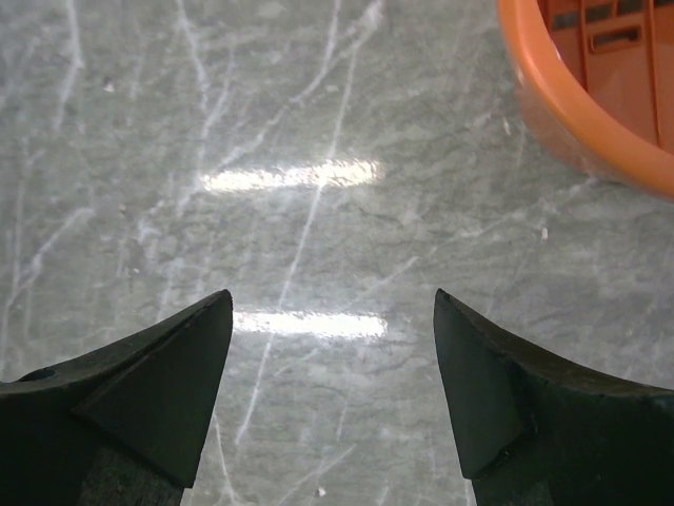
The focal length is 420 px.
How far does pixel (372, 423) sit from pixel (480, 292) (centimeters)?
About 12.9 cm apart.
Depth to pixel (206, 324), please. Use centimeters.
12.2 cm from the camera.
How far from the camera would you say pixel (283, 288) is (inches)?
The depth is 12.7 in.
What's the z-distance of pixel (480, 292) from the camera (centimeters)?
Estimated at 28.0 cm.
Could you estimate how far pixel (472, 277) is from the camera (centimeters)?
28.0 cm, roughly.
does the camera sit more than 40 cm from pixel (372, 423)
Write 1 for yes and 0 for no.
0
